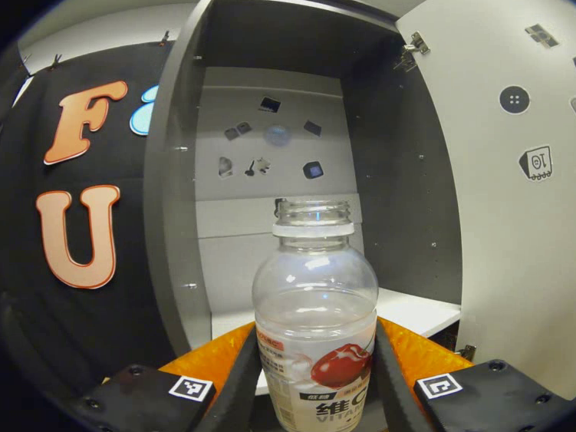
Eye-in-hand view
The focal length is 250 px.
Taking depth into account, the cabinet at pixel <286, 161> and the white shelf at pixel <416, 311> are 403 mm apart.
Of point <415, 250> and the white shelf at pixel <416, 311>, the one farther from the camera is point <415, 250>.
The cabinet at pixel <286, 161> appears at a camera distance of 500 mm.
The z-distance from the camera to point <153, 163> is 157 mm.
